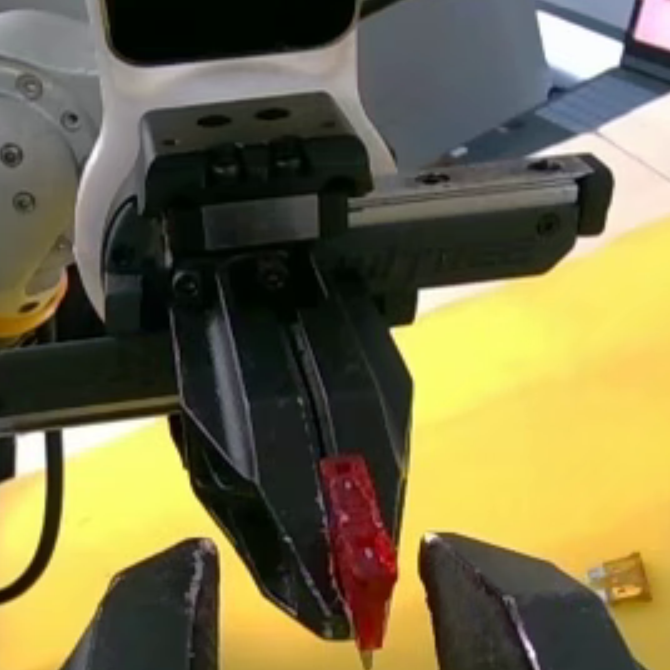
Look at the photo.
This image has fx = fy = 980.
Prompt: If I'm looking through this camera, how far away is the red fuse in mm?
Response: 107mm

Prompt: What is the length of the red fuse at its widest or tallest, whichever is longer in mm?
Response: 24mm

